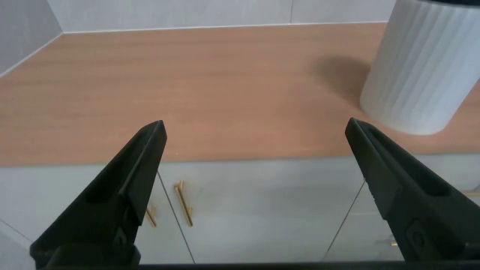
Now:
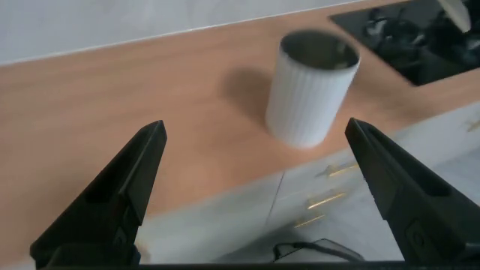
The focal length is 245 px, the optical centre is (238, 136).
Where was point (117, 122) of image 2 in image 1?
[202, 74]
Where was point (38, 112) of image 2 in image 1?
[141, 58]
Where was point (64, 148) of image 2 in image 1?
[151, 83]
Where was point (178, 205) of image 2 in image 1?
[240, 148]
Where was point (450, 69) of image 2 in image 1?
out of view
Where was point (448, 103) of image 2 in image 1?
out of view
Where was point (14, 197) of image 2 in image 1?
[98, 108]
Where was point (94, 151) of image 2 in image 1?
[175, 90]
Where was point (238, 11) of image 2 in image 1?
[343, 15]
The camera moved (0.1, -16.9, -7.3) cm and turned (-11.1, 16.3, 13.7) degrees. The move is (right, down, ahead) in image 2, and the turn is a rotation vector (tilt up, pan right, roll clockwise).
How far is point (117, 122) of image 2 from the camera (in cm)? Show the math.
In image 1: (202, 74)
Lens distortion: small
Corrected for the turn = (202, 74) rotated by (11.1, -16.3, -13.7) degrees = (97, 33)
Disparity in y = 33 - 122 = -89 px
Pixels from centre = 33 - 136 = -103 px
Depth = (focal length · move down - pixels from centre · move ahead) / disparity = (245 · (-16.9) - (-103) · (-7.3)) / (-89) = (-4140.5 - 751.9) / (-89) = -4892.4 / (-89) = 55.0 cm
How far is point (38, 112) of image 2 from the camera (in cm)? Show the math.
In image 1: (141, 58)
Lens distortion: small
Corrected for the turn = (141, 58) rotated by (11.1, -16.3, -13.7) degrees = (5, 23)
Disparity in y = 23 - 112 = -89 px
Pixels from centre = 23 - 136 = -113 px
Depth = (focal length · move down - pixels from centre · move ahead) / disparity = (245 · (-16.9) - (-113) · (-7.3)) / (-89) = (-4140.5 - 824.9) / (-89) = -4965.4 / (-89) = 55.8 cm
